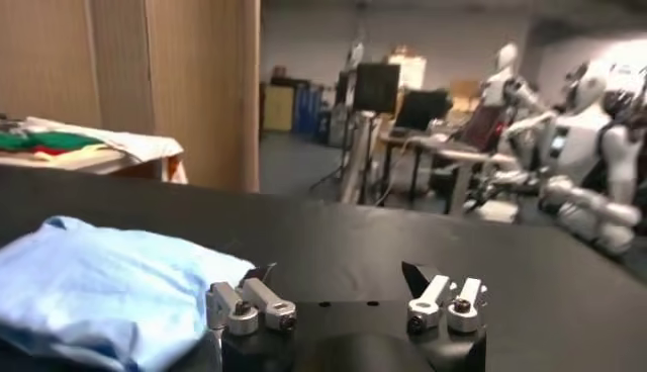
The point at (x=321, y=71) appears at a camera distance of 5.46 meters.
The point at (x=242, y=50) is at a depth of 1.88 meters.
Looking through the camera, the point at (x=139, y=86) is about 1.91 meters away.
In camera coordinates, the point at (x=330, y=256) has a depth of 0.43 meters.
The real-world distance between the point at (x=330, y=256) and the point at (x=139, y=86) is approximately 1.96 meters.
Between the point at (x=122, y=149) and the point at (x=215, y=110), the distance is 1.03 meters.
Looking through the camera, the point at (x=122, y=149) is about 0.98 meters away.
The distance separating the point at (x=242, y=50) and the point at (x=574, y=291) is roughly 1.92 meters.
